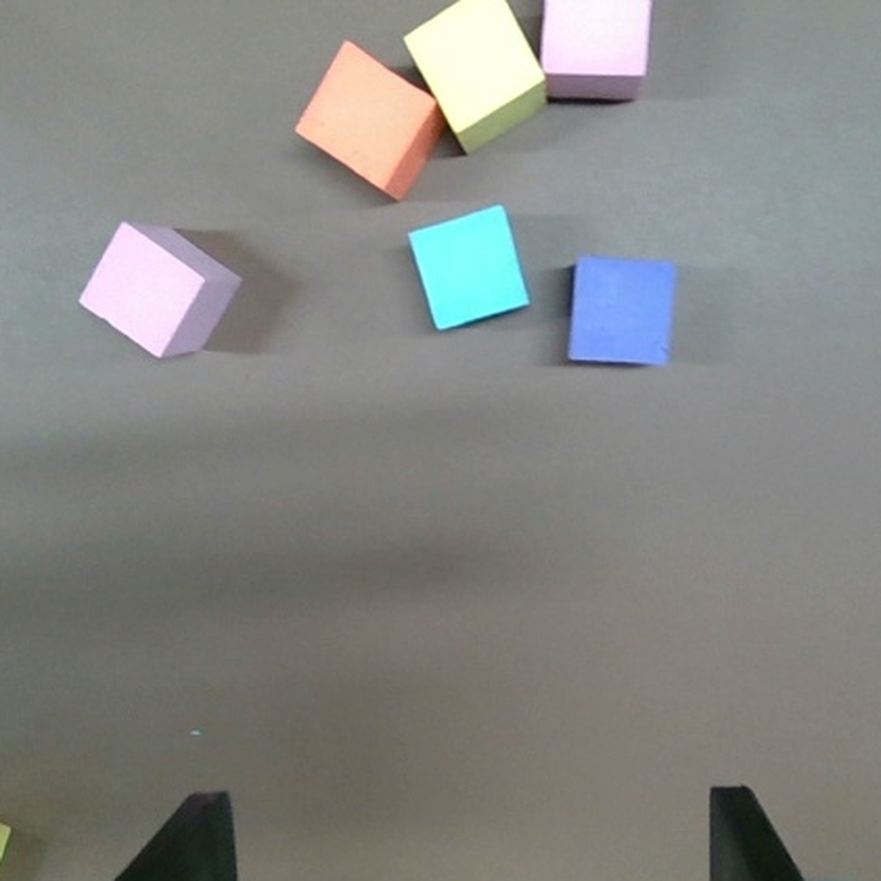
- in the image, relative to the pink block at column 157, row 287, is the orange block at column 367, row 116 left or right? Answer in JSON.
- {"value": "right"}
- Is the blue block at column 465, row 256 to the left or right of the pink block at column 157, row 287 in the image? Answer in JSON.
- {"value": "right"}
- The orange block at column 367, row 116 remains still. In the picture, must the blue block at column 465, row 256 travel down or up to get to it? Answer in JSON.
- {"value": "up"}
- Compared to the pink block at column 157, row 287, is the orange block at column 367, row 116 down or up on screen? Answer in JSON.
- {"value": "up"}
